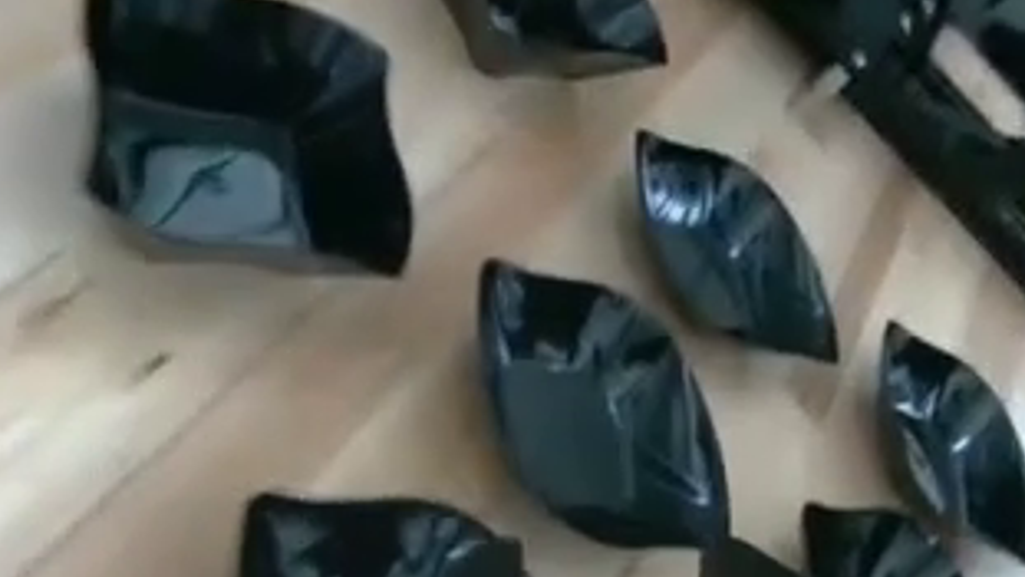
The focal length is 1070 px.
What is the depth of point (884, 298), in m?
0.492
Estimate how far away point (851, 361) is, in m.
0.452
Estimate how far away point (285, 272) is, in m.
0.295
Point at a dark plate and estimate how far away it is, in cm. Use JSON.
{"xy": [245, 166], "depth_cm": 28.5}
